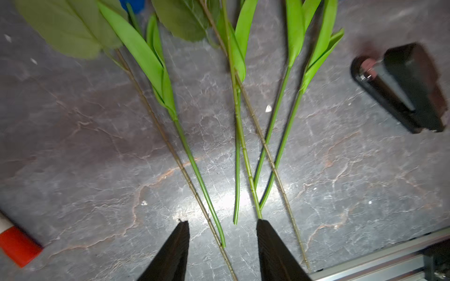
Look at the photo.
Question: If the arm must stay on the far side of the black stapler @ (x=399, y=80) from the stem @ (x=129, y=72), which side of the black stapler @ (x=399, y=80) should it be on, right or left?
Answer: right

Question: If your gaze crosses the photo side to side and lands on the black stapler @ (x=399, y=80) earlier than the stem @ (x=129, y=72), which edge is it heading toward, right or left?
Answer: left

